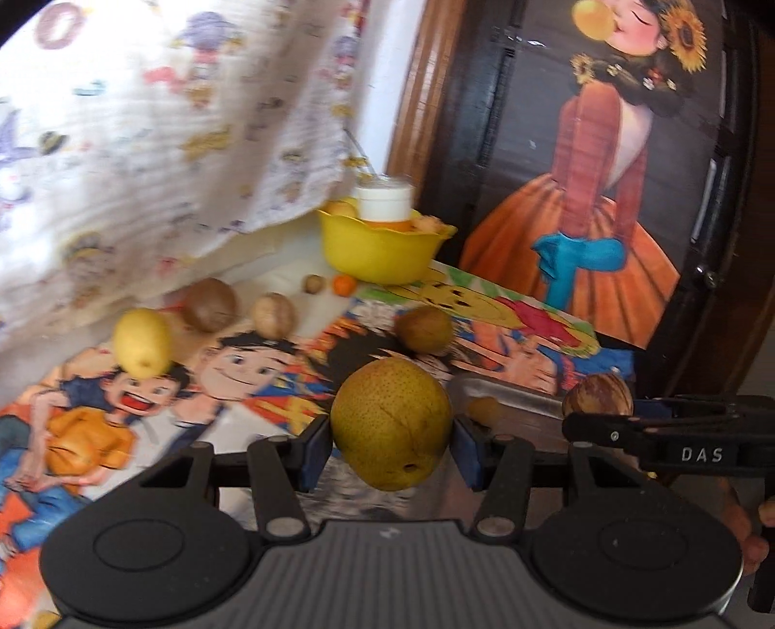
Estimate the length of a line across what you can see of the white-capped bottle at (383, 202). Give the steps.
Physical size ≈ 7.7 cm
Endpoints: (358, 201), (412, 204)
Size in the image = sqrt((412 - 358)^2 + (204 - 201)^2) = 54 px
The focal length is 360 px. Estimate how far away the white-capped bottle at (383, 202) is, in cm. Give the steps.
Depth = focal length * physical size / size in the image = 360 * 7.7 / 54 = 51.3 cm
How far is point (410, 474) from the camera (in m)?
0.133
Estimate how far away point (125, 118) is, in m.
0.150
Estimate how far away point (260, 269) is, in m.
0.482
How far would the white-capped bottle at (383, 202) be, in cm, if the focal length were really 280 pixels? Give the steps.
Depth = focal length * physical size / size in the image = 280 * 7.7 / 54 = 39.9 cm
